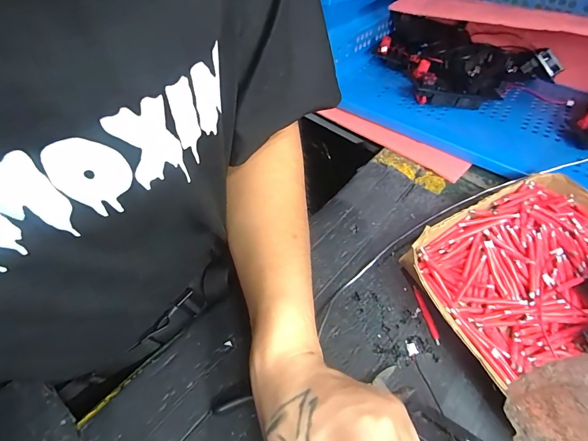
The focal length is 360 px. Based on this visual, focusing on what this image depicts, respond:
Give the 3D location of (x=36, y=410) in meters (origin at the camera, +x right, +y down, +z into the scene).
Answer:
(-0.199, 0.147, 0.282)

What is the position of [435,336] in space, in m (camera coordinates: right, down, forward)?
(0.125, 0.103, 0.323)

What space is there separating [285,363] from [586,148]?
0.476 meters

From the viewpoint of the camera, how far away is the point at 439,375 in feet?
1.000

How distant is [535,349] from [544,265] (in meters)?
0.083

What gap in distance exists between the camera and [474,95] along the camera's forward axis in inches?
20.21

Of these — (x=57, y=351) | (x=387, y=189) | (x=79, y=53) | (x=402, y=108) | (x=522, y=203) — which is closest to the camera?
(x=79, y=53)

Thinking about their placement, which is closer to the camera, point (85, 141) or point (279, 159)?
point (85, 141)

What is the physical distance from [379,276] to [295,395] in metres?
0.180

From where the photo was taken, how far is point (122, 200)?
20.1cm

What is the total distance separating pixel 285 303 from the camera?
10.25 inches

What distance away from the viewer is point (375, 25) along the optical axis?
613 mm

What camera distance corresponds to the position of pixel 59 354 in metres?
0.267

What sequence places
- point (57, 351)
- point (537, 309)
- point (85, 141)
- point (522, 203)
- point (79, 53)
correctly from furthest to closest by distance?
point (522, 203) > point (537, 309) > point (57, 351) > point (85, 141) > point (79, 53)

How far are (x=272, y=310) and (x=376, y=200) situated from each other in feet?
0.741

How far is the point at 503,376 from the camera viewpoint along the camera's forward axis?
280mm

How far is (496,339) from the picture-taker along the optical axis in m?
0.312

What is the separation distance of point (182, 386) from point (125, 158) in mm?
201

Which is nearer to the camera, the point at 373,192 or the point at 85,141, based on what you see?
the point at 85,141

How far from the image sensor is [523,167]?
0.448 m

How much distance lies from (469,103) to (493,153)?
10.7 cm

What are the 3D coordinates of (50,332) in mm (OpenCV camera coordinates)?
(-159, 73, 238)

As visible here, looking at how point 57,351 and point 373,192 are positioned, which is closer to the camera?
point 57,351
